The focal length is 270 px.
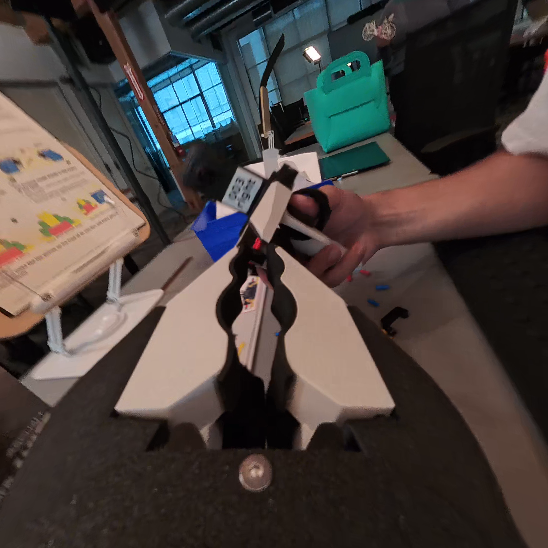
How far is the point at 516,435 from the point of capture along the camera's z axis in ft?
0.622

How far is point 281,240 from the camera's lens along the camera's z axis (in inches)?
9.60

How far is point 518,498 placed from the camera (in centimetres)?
16.4

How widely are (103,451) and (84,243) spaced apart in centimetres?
46.8

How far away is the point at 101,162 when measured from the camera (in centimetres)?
454.3

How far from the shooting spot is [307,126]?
287.7cm

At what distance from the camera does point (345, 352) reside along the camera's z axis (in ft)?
0.260

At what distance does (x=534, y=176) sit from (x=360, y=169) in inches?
22.48

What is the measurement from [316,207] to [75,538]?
0.206m

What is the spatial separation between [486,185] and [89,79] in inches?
247.34

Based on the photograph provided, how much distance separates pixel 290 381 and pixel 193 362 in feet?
0.087

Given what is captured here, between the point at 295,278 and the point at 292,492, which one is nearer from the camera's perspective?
the point at 292,492

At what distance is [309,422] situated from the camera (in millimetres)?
71

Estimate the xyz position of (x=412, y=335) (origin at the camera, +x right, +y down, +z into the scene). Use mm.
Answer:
(141, 63, 285)

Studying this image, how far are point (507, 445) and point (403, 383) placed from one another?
0.188 metres

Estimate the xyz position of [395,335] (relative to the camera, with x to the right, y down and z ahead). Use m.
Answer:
(0.126, 0.066, 0.291)

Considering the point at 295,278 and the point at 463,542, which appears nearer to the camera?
the point at 463,542

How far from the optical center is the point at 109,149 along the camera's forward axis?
467.2cm

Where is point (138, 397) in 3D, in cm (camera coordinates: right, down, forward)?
(-3.3, 3.0, 6.4)

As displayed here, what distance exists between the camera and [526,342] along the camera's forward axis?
221 mm
